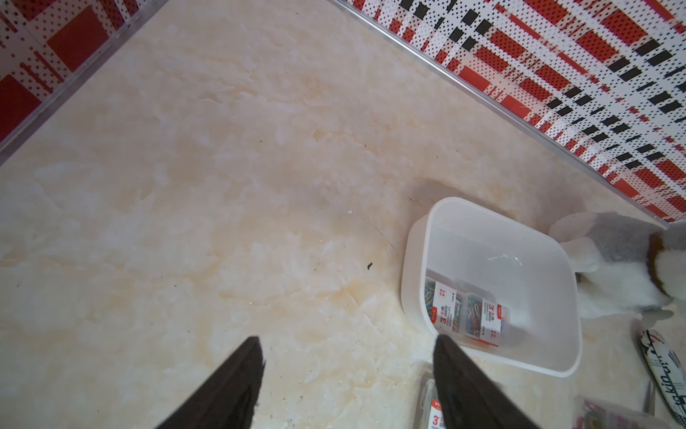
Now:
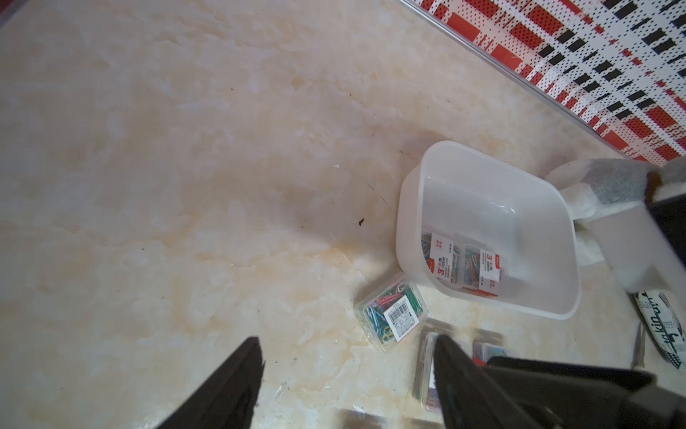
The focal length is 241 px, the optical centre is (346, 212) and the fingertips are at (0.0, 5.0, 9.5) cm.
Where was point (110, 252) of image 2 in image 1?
[147, 288]
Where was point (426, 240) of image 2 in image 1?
[430, 287]
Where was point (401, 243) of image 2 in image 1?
[406, 290]
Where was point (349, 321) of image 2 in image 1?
[353, 363]
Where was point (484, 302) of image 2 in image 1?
[484, 353]
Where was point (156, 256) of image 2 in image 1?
[185, 293]
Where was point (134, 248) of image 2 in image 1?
[167, 285]
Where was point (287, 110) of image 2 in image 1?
[307, 160]
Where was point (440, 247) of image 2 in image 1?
[443, 295]
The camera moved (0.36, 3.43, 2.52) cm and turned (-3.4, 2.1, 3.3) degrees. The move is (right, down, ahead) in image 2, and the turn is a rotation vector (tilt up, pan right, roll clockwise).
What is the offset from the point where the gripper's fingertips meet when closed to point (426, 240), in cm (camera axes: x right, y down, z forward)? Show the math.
Match in image 1: (430, 287)
Lens distortion: small, but non-square pixels can throw off triangulation
Depth ≈ 29.1 cm
Right of the camera ≈ 9.6 cm
Down from the camera ≈ 3.2 cm
Offset = (right, down, depth) − fingertips = (9.6, 3.2, 29.1) − (0.0, 5.0, 9.5) = (9.6, -1.8, 19.6) cm
If I closed now, would that point be between the fingertips? no
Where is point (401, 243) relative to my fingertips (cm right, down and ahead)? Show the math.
Match in image 1: (406, 290)
Lens distortion: small, but non-square pixels can throw off triangulation
Depth ≈ 27.3 cm
Right of the camera = (x − centre x) × depth / focal length = (401 − 346) × 27.3 / 241 = 6.2 cm
Down from the camera = (y − centre y) × depth / focal length = (243 − 212) × 27.3 / 241 = 3.5 cm
Offset = (right, down, depth) − fingertips = (6.2, 3.5, 27.3) − (0.0, 5.0, 9.5) = (6.2, -1.5, 17.8) cm
If I closed now, would that point be between the fingertips? no
